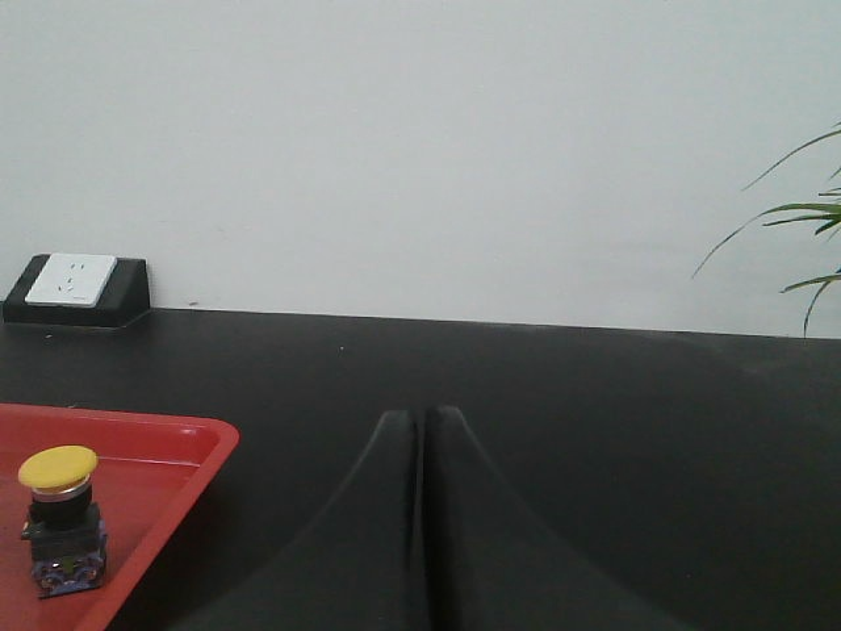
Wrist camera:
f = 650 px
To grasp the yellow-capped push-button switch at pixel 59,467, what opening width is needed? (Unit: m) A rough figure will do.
around 0.04m
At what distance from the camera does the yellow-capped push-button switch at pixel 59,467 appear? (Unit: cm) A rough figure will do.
around 36cm
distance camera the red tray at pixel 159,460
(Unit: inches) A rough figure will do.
around 20in
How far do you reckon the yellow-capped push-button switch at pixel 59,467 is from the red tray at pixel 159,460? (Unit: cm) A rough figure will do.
around 15cm
